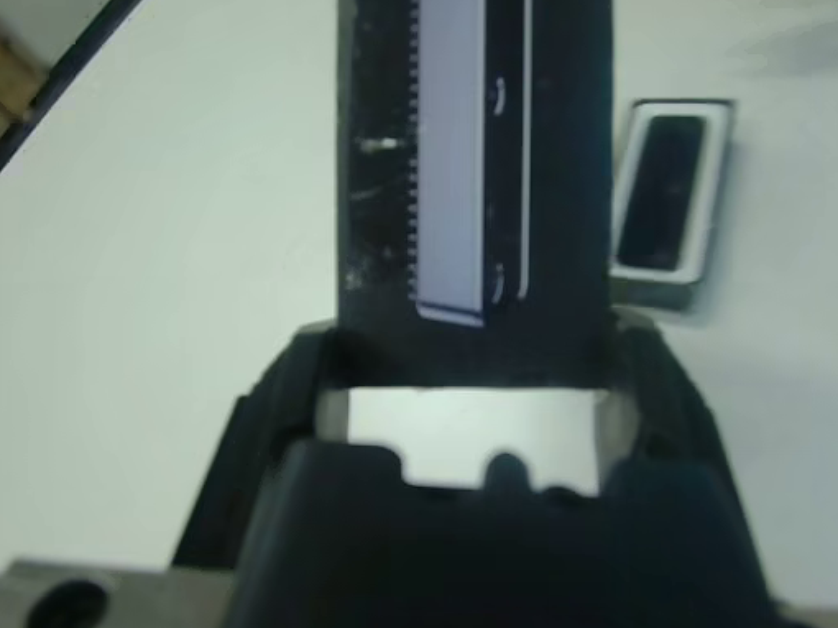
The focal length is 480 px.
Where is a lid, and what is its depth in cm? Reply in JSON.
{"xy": [472, 147], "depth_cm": 9.5}
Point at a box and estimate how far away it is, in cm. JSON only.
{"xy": [718, 163], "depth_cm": 22.4}
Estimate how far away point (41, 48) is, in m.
1.946
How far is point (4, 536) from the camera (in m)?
0.275
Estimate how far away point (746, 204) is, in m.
0.231
